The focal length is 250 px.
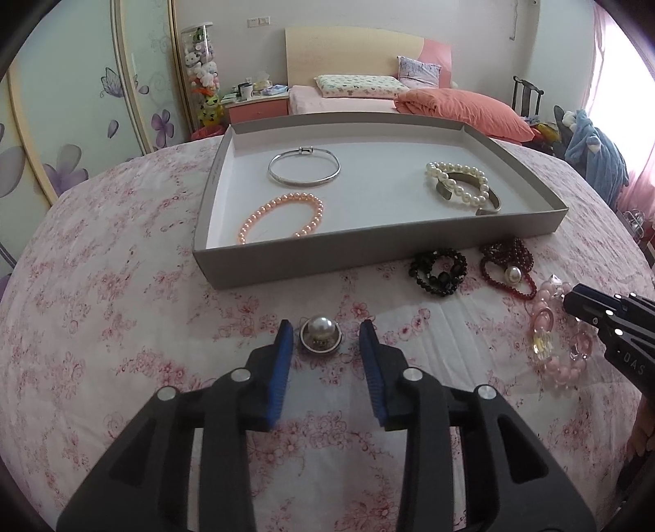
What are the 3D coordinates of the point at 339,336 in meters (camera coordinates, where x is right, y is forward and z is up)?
(0.007, 0.122, -0.035)

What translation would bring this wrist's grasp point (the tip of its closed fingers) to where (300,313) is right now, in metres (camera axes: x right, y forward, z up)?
(-0.014, 0.005, 0.010)

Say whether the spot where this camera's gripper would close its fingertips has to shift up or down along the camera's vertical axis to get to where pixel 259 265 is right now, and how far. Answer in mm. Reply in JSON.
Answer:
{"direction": "up", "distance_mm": 36}

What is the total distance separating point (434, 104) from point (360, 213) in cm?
111.6

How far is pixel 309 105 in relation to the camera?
1291 millimetres

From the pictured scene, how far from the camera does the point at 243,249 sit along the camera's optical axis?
120mm

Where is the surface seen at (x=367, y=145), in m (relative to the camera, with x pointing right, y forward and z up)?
(0.047, 0.266, 0.142)

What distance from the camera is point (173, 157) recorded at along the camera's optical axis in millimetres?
273

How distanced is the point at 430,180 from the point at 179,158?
0.30 m

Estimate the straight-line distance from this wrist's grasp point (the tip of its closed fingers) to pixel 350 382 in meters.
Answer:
0.03

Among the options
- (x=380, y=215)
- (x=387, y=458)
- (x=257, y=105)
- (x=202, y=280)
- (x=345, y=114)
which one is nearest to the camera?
(x=387, y=458)

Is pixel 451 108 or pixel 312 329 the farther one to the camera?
pixel 451 108

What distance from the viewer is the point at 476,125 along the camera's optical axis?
35.72 inches

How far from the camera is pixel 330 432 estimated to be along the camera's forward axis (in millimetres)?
96

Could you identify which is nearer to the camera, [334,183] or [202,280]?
[202,280]

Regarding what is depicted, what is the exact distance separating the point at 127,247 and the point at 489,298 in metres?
0.28

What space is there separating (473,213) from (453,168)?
6.0 centimetres

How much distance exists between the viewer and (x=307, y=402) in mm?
105

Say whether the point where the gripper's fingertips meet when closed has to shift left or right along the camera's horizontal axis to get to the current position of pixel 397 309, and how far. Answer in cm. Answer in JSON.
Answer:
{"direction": "right", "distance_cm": 4.0}

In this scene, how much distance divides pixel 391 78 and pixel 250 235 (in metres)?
2.14

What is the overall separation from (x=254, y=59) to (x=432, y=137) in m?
2.00

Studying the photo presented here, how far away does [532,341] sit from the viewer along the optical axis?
118mm

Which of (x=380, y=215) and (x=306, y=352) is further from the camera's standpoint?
(x=380, y=215)

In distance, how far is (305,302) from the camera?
14.0 centimetres

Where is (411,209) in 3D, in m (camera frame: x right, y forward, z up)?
(0.069, 0.192, 0.047)

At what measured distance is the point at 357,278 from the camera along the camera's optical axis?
0.493 feet

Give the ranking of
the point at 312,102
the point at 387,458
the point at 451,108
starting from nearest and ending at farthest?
the point at 387,458, the point at 451,108, the point at 312,102
